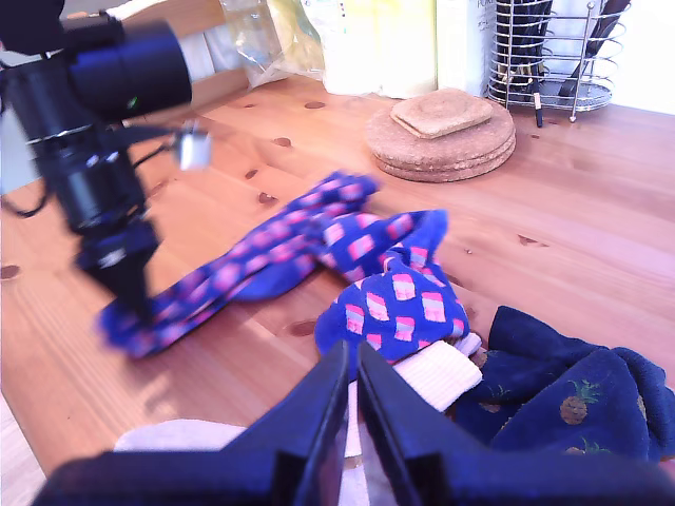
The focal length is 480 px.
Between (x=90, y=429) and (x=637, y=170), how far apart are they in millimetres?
576

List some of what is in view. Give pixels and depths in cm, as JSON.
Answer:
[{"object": "navy fabric", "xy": [576, 402], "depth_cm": 27.2}, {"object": "wooden desk", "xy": [591, 211], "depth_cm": 47.5}]

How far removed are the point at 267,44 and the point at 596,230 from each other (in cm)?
64.7

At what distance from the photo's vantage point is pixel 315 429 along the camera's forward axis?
0.085 m

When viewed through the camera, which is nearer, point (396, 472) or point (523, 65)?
point (396, 472)

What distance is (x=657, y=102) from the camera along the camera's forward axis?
2.011ft

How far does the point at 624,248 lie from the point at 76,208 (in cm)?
44.3

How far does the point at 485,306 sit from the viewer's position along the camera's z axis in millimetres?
395

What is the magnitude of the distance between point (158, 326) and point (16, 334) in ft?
0.512

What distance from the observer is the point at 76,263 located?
1.090 feet

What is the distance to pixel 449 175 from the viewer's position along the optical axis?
0.547 m

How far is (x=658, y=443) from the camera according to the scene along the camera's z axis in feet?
0.871

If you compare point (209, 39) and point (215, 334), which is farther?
point (209, 39)

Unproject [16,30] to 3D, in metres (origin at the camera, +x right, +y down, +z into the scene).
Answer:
(-0.188, -0.129, 0.272)

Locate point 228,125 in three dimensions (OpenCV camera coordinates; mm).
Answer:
(-185, -206, 760)

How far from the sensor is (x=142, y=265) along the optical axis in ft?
1.190

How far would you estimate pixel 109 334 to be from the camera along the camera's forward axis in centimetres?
37.3
